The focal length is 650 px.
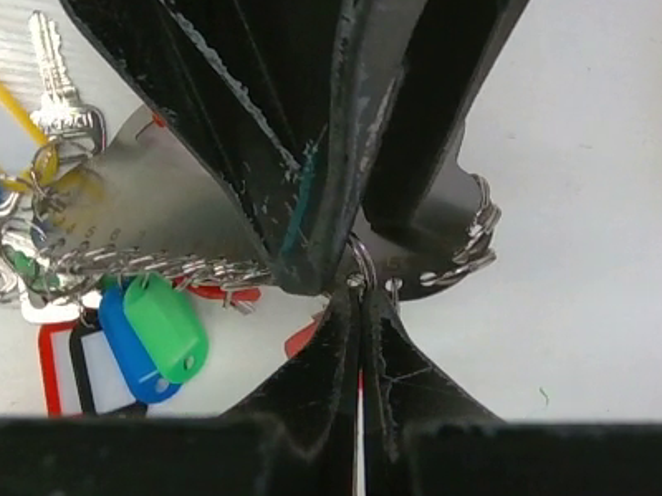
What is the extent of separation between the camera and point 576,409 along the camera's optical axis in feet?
1.01

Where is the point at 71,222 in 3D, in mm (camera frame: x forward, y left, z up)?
(204, 80, 8)

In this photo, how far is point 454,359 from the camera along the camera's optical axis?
0.930 feet

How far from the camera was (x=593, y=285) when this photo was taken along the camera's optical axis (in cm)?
31.0

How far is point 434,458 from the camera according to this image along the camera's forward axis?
0.108 feet

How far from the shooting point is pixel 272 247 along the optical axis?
5.37 inches

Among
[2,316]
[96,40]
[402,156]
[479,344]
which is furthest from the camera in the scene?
[479,344]

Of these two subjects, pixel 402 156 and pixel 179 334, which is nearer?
pixel 402 156

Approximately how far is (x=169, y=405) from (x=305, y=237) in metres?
0.14

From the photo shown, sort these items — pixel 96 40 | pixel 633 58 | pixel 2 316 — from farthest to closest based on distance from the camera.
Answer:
1. pixel 633 58
2. pixel 2 316
3. pixel 96 40

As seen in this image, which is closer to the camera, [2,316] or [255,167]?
[255,167]

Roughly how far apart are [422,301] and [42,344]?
0.15 metres

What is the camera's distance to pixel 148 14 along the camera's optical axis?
0.12 meters

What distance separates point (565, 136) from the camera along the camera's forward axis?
301 mm

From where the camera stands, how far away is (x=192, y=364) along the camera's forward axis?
236 millimetres

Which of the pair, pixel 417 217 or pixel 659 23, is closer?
pixel 417 217

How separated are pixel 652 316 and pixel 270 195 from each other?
0.27m

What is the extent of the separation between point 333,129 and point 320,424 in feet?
0.15

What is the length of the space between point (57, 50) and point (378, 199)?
0.462 feet

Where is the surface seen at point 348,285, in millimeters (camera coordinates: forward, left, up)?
(145, -4, -8)

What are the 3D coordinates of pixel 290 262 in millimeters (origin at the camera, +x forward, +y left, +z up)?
(135, 8, -3)

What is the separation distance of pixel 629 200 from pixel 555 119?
2.39 inches

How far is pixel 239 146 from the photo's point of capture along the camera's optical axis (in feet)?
0.41
